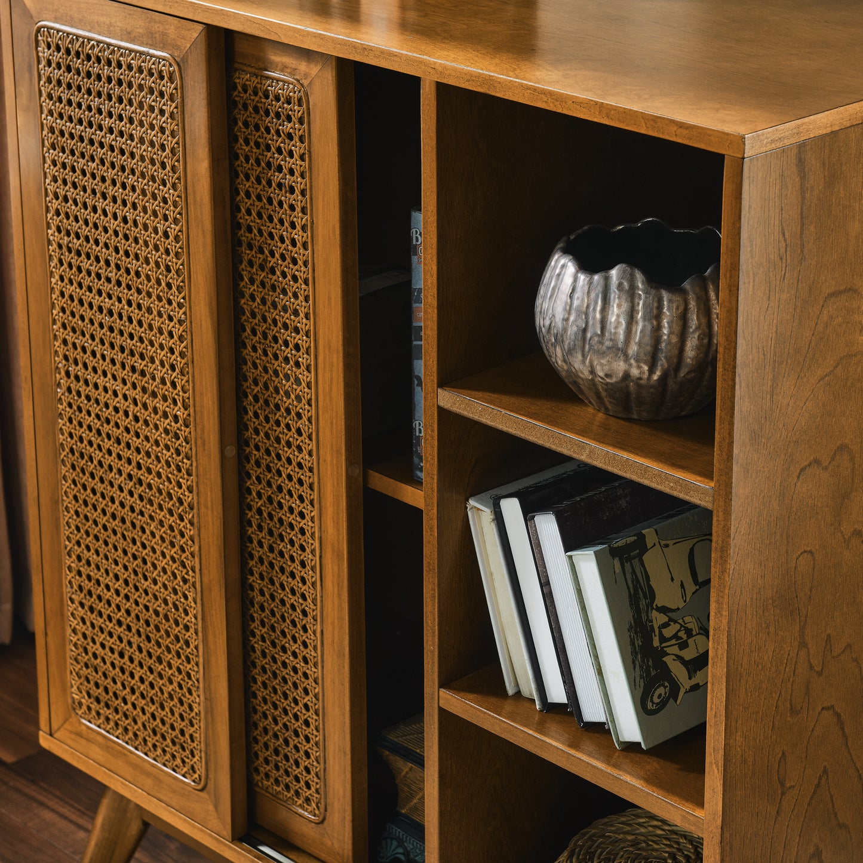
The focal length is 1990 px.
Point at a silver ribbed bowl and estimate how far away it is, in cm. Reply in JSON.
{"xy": [634, 318], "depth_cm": 163.1}
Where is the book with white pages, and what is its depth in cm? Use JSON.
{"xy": [560, 583], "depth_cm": 177.7}
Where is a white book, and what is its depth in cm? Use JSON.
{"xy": [649, 624], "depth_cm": 175.3}
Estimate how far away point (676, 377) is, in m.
1.639
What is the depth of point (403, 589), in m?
2.354
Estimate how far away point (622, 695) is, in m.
1.741
